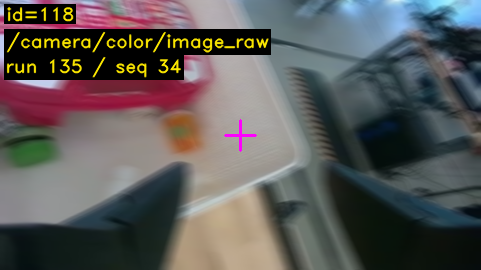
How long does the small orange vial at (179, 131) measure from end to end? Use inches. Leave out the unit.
2.5

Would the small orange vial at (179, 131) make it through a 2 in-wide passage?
yes

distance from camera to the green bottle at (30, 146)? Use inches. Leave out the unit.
10.9

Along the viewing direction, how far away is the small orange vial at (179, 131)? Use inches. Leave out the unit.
14.9

